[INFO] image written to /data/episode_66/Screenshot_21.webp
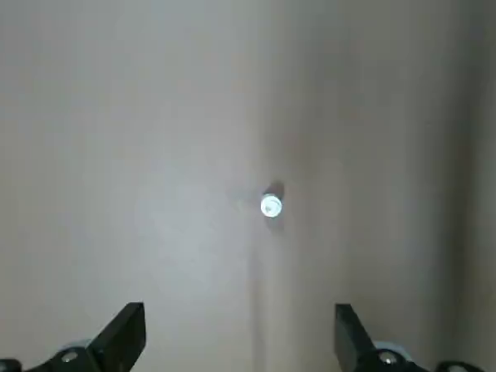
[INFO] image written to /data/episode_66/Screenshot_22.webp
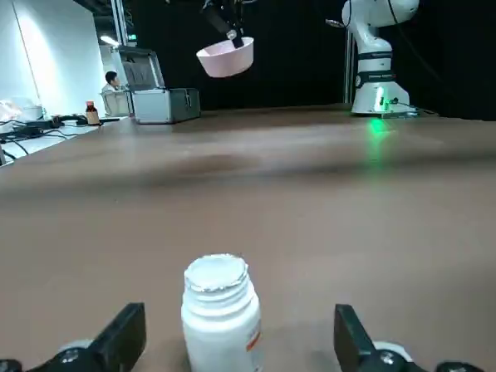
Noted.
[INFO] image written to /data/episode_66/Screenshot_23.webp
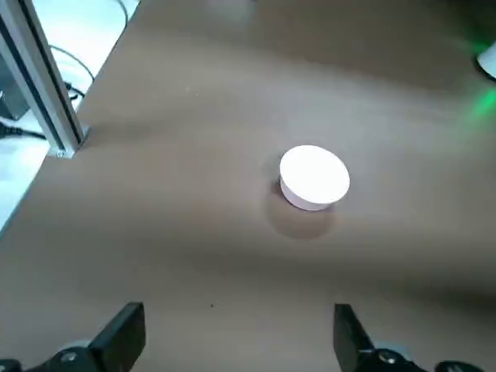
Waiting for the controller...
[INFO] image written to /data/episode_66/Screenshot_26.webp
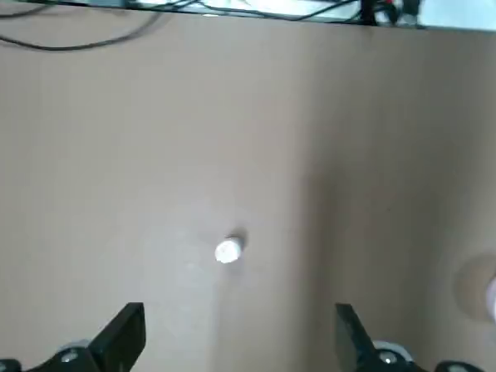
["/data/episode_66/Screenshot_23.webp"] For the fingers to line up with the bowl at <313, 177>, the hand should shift 9.2 cm right.
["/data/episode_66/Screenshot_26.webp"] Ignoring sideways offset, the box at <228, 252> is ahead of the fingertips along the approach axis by 33.6 cm.
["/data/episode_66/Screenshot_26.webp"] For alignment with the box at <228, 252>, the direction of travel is left.
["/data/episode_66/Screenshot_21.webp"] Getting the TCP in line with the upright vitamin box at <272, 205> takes 2.3 cm right and 0.3 cm up.
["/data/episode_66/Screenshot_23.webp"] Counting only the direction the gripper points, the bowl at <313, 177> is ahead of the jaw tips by 39.2 cm.
